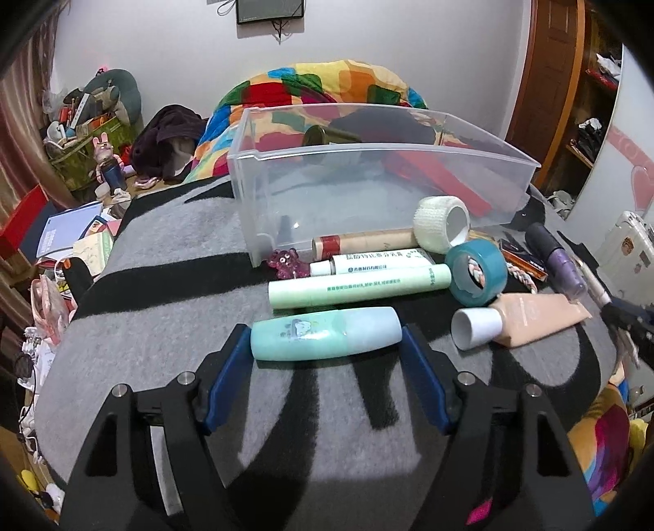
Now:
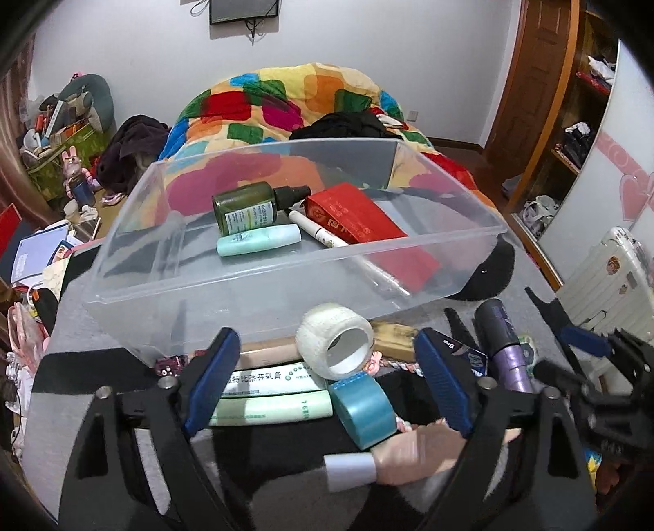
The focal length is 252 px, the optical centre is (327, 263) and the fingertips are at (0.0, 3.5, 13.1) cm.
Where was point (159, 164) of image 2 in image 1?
[252, 109]
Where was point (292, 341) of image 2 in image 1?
[405, 232]
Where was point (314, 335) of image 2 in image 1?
[434, 209]
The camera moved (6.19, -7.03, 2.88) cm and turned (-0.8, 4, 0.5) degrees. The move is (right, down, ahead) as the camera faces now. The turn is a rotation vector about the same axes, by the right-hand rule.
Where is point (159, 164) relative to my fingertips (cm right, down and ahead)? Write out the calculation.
In image 1: (252, 109)
Lens distortion: too large to triangulate
Depth by eye ≈ 18.0 cm
Right of the camera ≈ -15.4 cm
Down from the camera ≈ -9.1 cm
Offset = (right, down, depth) - fingertips = (-15.4, -9.1, 18.0) - (0.0, 3.5, 13.1) = (-15.4, -12.6, 4.9) cm
Between the fingers? no
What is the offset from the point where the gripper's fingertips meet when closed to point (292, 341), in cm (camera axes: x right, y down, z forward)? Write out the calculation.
In image 1: (405, 232)
Lens distortion: small
Without the rotation = (405, 232) rotated by (0.8, -4, -0.5) degrees = (386, 228)
Shift in y = 228 - 341 = -113 px
Pixels from centre = 228 - 263 = -35 px
Depth = (focal length × move down - pixels from centre × move ahead) / shift = (252 × (-7.03) - (-35) × 2.88) / (-113) = (-1771.56 - (-100.8)) / (-113) = -1670.76 / (-113) = 14.8 cm
Right of the camera = (x - centre x) × depth / focal length = (292 - 327) × 14.8 / 252 = -2.1 cm
Down from the camera = (y - centre y) × depth / focal length = (341 - 263) × 14.8 / 252 = 4.6 cm
Offset = (right, down, depth) - fingertips = (-2.1, 4.6, 14.8) - (0.0, 3.5, 13.1) = (-2.1, 1.1, 1.7) cm
Between the fingers? maybe
